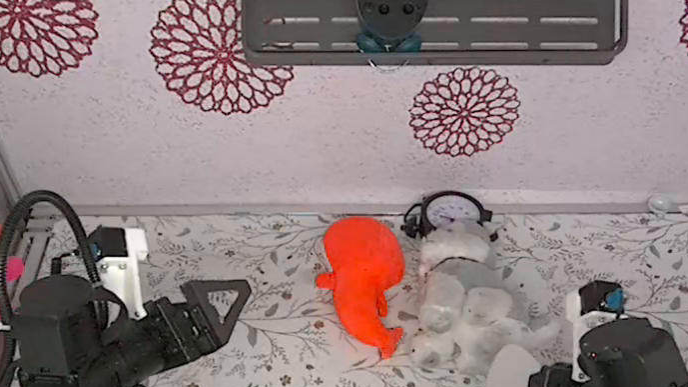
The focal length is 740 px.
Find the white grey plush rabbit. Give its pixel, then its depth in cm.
(468, 317), 96.9 cm
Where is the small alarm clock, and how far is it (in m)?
(437, 208), 1.216 m
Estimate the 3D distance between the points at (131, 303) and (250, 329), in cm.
41.1
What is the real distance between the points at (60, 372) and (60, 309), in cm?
5.1
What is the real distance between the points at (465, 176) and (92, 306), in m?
0.783
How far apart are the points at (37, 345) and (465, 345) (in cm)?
59.4
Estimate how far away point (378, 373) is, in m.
1.036
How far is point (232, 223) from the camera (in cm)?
123.0
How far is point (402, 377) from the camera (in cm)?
103.7
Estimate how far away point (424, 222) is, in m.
1.188
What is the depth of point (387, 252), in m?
1.086
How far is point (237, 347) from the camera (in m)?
1.070
